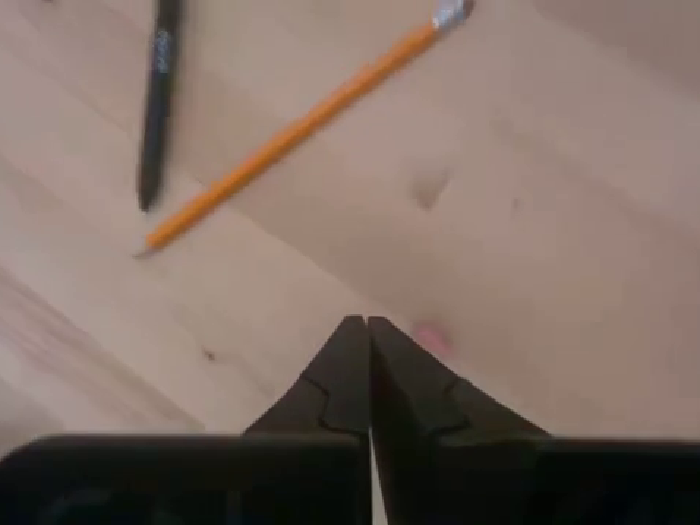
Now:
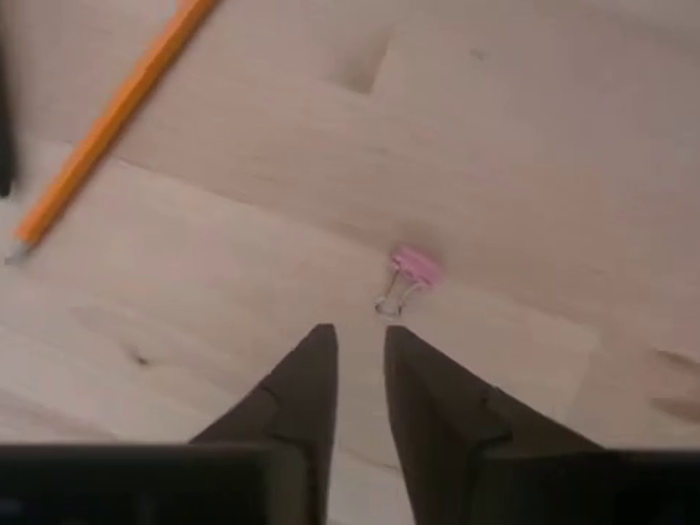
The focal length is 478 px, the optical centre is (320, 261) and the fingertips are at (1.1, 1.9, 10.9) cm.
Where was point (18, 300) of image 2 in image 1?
[133, 287]
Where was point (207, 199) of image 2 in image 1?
[288, 253]
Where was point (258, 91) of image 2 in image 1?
[348, 186]
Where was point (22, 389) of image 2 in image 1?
[118, 352]
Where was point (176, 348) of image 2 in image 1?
[236, 352]
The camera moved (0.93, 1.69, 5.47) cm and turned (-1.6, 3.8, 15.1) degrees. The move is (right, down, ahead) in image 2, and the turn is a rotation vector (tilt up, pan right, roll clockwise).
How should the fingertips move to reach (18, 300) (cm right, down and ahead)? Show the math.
Same point in image 1: (133, 287)
Lens distortion: small
Corrected for the turn = (133, 287) rotated by (1.6, -3.8, -15.1) degrees = (108, 328)
Parallax in x = 108 - 18 = 90 px
Pixels from centre = 108 - 320 = -212 px
Depth = (focal length · move right - pixels from centre · move ahead) / parallax = (478 · 0.93 - (-212) · 5.47) / 90 = (444.54 - (-1159.64)) / 90 = 1604.18 / 90 = 17.8 cm
Right of the camera ≈ -11.4 cm
Down from the camera ≈ 1.5 cm
From the fingertips = (right, down, depth) - fingertips = (-11.4, 1.5, 17.8) - (1.1, 1.9, 10.9) = (-12.5, -0.4, 6.9) cm
Would the fingertips close on that exact spot? no
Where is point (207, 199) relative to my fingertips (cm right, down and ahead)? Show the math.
Same point in image 1: (288, 253)
Lens distortion: small
Corrected for the turn = (288, 253) rotated by (1.6, -3.8, -15.1) degrees = (254, 253)
Parallax in y = 253 - 199 = 54 px
Pixels from centre = 253 - 261 = -8 px
Depth = (focal length · move down - pixels from centre · move ahead) / parallax = (478 · 1.69 - (-8) · 5.47) / 54 = (807.82 - (-43.76)) / 54 = 851.58 / 54 = 15.8 cm
Right of the camera = (x - centre x) · depth / focal length = (207 - 320) · 15.8 / 478 = -3.7 cm
Down from the camera = (y - centre y) · depth / focal length = (199 - 261) · 15.8 / 478 = -2.0 cm
From the fingertips = (right, down, depth) - fingertips = (-3.7, -2.0, 15.8) - (1.1, 1.9, 10.9) = (-4.8, -3.9, 4.9) cm
Would the fingertips close on that exact spot? no
